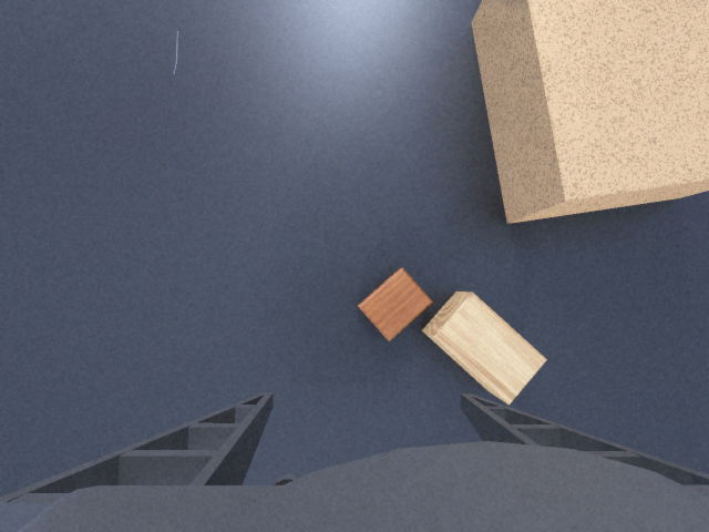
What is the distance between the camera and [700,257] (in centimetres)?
24.3

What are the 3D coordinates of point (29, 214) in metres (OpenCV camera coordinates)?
(-0.194, -0.031, 0.226)

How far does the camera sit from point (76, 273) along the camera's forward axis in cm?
22.5

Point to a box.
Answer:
(595, 102)

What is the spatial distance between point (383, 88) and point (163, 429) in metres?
0.25

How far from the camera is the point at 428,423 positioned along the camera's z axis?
0.749 ft

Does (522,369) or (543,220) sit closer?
(522,369)

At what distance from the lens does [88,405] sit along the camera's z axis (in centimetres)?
22.0

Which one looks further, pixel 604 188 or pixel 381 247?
pixel 381 247

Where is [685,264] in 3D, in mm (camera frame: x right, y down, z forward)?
(211, -1, 242)

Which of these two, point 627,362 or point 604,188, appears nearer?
point 604,188

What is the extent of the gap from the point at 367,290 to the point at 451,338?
58mm

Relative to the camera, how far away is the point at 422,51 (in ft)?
0.80

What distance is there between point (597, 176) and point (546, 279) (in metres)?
0.08

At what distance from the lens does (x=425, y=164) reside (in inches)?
9.39

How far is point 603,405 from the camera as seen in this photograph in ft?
0.77

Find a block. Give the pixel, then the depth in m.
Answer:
(394, 304), 0.218 m

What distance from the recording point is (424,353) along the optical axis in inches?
9.09

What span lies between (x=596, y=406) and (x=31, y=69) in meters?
0.40
